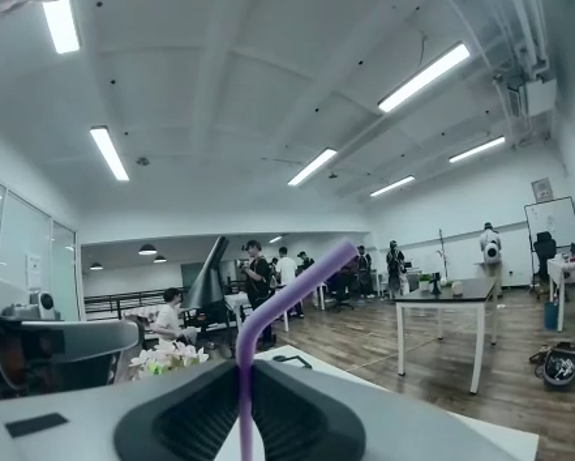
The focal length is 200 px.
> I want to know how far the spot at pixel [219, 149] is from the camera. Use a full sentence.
From where the picture was taken, the spot at pixel [219, 149] is about 3.78 m away.
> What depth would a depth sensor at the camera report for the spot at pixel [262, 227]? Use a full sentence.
The estimated depth of the spot at pixel [262, 227] from the camera is 4.97 m.
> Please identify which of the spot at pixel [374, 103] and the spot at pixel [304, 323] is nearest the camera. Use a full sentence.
For the spot at pixel [374, 103] versus the spot at pixel [304, 323], closer to the camera is the spot at pixel [374, 103].
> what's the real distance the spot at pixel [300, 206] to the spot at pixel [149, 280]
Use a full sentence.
Measured in 3D, the distance from the spot at pixel [300, 206] to the spot at pixel [149, 280] is 4.89 m.
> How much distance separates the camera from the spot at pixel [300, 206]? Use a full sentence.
The z-distance from the camera to the spot at pixel [300, 206] is 5.68 m.
